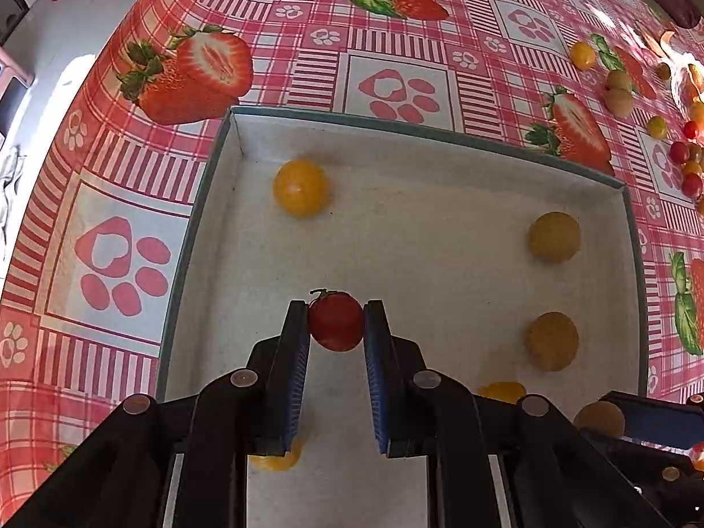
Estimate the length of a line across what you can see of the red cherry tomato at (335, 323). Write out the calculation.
True span: about 2.1 cm
Opposite edges: (335, 290), (335, 351)
Span in pixels = 351 - 290 = 61 px
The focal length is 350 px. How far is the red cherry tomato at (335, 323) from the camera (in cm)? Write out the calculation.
Distance from the camera = focal length * true span / span in pixels = 350 * 2.1 / 61 = 12.0 cm
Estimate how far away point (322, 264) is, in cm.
15.3
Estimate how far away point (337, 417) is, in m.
0.128
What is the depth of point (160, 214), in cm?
15.4
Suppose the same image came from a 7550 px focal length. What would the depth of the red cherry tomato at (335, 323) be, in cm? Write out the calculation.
Distance from the camera = focal length * true span / span in pixels = 7550 * 2.1 / 61 = 259.9 cm
